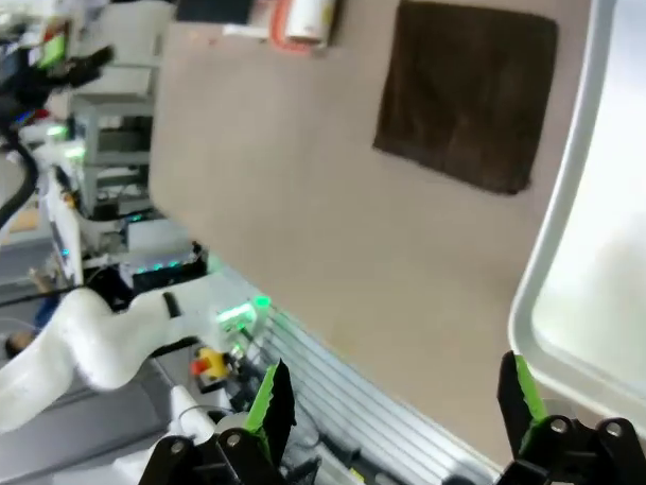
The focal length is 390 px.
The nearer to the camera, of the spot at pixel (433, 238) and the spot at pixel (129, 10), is the spot at pixel (433, 238).
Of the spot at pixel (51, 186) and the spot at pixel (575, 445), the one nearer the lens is the spot at pixel (575, 445).
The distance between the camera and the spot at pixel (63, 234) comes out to 204.7 cm.
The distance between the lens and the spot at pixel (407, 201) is 37.4 cm.
